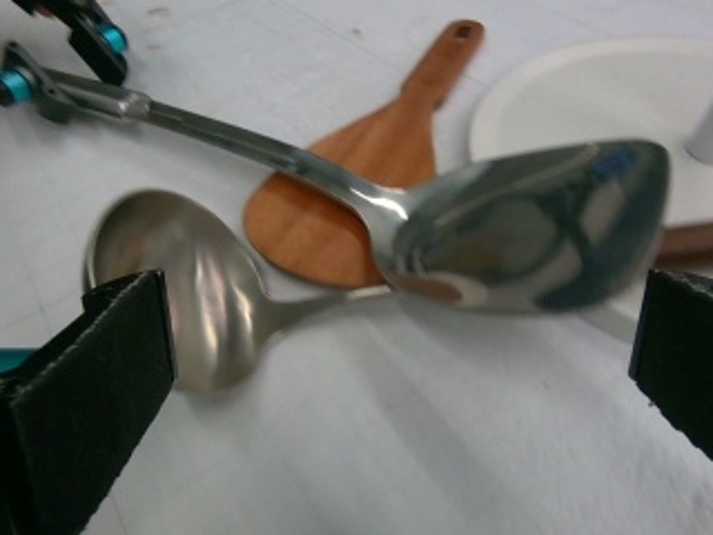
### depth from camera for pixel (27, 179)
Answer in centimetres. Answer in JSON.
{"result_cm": 24.4}

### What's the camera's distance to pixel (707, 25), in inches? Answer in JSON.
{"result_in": 11.9}

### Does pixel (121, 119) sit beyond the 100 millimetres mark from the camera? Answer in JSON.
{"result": true}

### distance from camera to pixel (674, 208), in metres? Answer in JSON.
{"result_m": 0.193}

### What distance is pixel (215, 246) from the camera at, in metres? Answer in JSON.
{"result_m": 0.176}

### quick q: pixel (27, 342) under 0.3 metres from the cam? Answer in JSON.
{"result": true}

